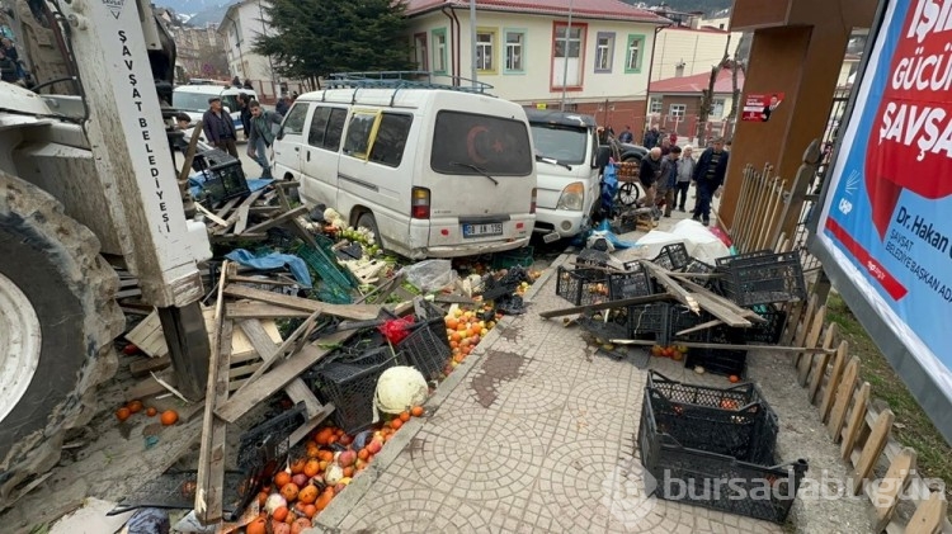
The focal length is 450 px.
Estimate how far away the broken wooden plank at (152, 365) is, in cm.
361.1
